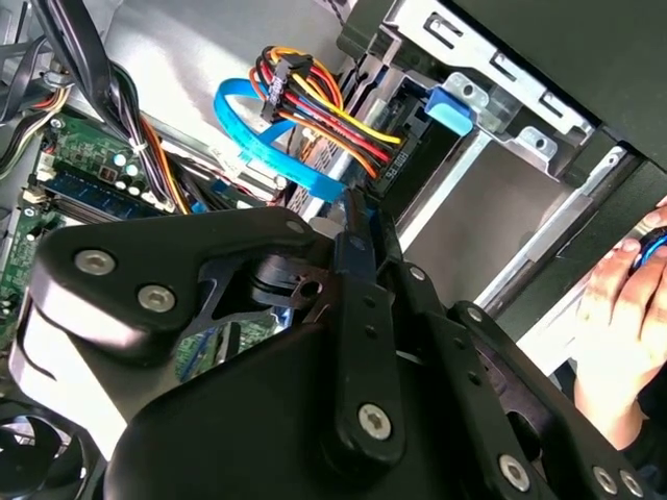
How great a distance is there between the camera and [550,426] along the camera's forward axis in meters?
0.09

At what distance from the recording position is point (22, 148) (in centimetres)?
26.8

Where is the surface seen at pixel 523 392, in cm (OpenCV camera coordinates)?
(4.7, 3.6, 10.2)

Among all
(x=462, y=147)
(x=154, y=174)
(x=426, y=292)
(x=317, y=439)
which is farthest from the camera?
(x=154, y=174)

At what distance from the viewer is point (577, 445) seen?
0.284ft

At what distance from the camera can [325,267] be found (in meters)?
0.12

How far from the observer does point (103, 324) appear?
0.07 meters

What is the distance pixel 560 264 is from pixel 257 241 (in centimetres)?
12.2

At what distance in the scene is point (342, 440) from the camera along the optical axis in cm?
6.1

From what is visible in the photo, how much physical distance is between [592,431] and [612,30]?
0.365ft

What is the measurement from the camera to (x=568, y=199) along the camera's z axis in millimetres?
154

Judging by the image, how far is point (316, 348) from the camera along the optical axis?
0.283 feet

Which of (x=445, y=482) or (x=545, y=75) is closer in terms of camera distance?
(x=445, y=482)

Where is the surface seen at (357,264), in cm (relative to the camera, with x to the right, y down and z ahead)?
(0.7, 0.5, 11.4)

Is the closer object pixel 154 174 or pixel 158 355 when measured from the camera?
pixel 158 355

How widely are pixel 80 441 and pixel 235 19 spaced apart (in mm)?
331

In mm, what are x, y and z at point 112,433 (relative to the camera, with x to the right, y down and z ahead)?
(-35, 30, 66)

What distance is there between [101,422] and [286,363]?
3.2 centimetres

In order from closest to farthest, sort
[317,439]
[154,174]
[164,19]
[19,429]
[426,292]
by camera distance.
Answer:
[317,439], [426,292], [154,174], [164,19], [19,429]

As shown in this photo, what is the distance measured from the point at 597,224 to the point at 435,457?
4.80 inches

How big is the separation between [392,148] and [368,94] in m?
0.05

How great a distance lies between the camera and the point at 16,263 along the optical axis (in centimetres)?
31.2

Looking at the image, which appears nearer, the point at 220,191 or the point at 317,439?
the point at 317,439
